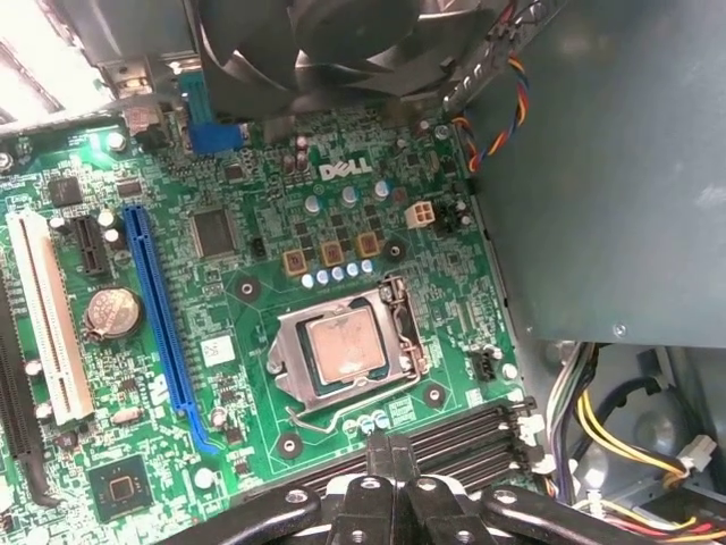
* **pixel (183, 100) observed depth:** 19.2 centimeters
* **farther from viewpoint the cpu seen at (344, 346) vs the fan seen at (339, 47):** the cpu
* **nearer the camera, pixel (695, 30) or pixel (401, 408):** pixel (695, 30)
